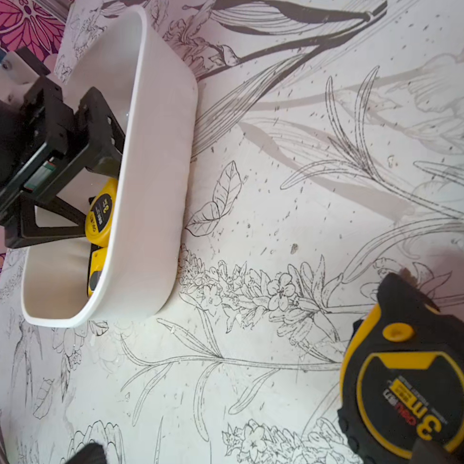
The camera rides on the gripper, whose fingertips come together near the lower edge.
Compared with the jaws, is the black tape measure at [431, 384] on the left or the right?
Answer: right
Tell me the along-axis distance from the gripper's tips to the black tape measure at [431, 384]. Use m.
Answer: 0.02
